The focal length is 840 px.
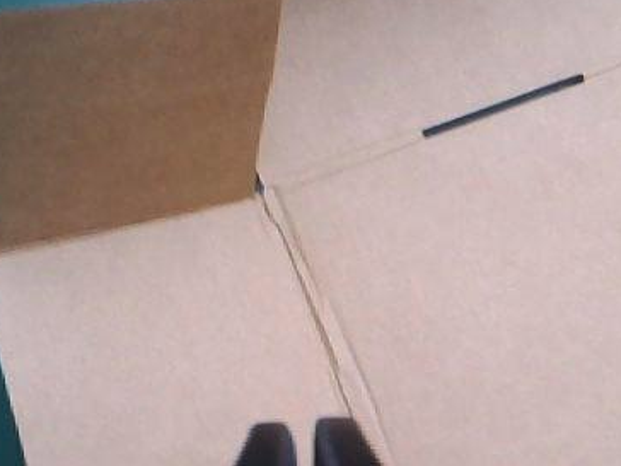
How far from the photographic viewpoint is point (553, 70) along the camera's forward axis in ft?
1.00

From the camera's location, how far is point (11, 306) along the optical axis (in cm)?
25.9

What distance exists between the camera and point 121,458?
0.26 metres

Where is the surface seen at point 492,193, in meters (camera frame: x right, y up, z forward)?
(0.063, 0.013, 0.293)

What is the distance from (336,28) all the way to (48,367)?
158mm

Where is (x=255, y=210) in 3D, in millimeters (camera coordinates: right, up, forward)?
(-19, 8, 290)

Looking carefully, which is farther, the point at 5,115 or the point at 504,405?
the point at 504,405

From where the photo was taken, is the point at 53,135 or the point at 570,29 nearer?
the point at 53,135

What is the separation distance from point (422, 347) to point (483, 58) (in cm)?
10.7

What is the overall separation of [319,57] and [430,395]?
0.13 metres

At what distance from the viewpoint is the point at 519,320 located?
0.916ft

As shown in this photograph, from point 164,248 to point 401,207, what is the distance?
0.271 ft

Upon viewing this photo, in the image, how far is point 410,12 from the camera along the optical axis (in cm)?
31.5

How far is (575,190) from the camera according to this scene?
0.29 metres

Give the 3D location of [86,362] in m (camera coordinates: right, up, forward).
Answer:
(-0.070, -0.041, 0.261)

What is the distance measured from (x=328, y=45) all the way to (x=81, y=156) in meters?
0.11

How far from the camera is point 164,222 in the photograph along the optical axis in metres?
0.28

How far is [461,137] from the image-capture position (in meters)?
0.30

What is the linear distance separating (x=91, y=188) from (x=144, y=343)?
5.2cm

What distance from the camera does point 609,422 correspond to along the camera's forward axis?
27.0 centimetres

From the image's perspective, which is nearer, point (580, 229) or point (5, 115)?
point (5, 115)
